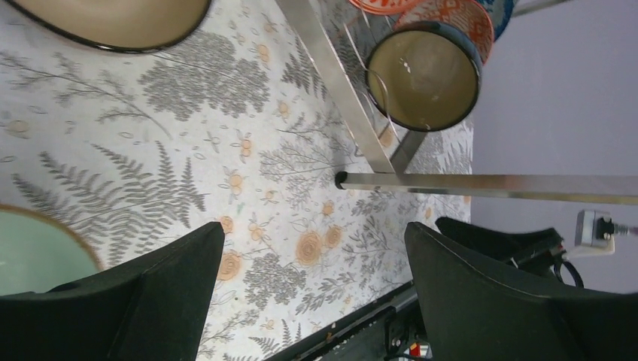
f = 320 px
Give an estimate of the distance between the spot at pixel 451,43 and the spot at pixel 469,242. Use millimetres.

214 mm

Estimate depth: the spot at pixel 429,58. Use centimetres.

33.1 cm

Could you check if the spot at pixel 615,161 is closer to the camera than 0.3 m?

no

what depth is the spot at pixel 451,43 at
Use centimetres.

30.3 cm

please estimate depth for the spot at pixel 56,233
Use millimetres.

170 mm

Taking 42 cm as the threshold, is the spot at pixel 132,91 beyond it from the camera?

no

